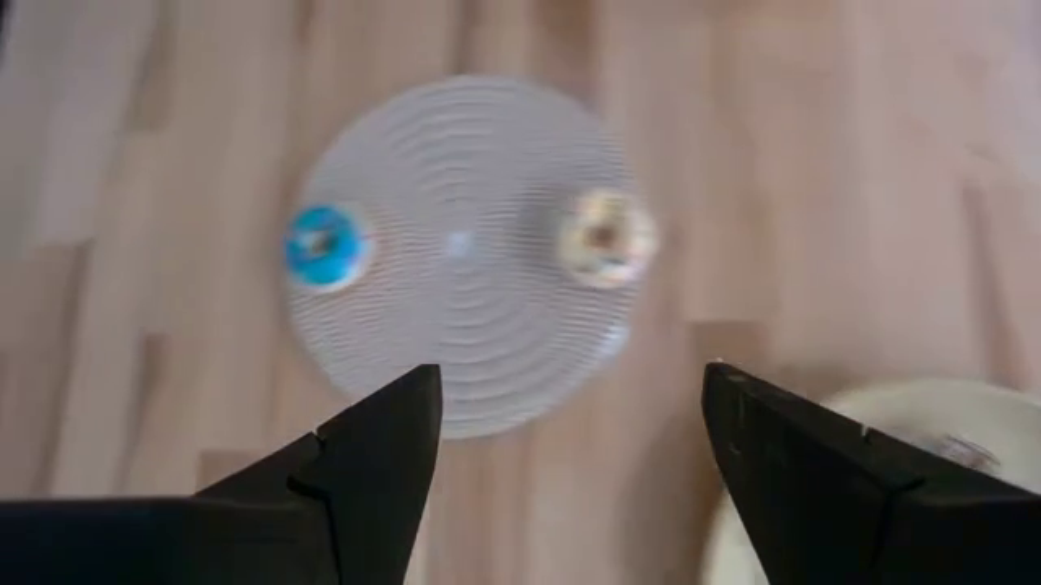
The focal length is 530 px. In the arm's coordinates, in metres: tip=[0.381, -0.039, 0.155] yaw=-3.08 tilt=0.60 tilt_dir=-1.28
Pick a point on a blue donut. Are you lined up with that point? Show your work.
Blue donut: at (327, 238)
Going straight down, the gripper lands at: (601, 403)
Offset right in the picture ~ -0.136 m
Offset up in the picture ~ 0.083 m
Picture right, in the arm's axes = (cos(yaw), sin(yaw)) = (cos(-3.08), sin(-3.08)) = (-0.998, -0.062)
Picture up, in the arm's axes = (-sin(yaw), cos(yaw)) = (0.062, -0.998)
Move = offset right * picture right + offset up * picture up = -0.136 * (-0.998, -0.062) + 0.083 * (0.062, -0.998) = (0.141, -0.074) m
Goal = tip + move = (0.381, -0.039) + (0.141, -0.074) = (0.522, -0.113) m
Distance to move = sqrt(0.141**2 + (-0.074)**2) = 0.159 m
Lined up (within 0.02 m)? 0.159 >= 0.02, so no
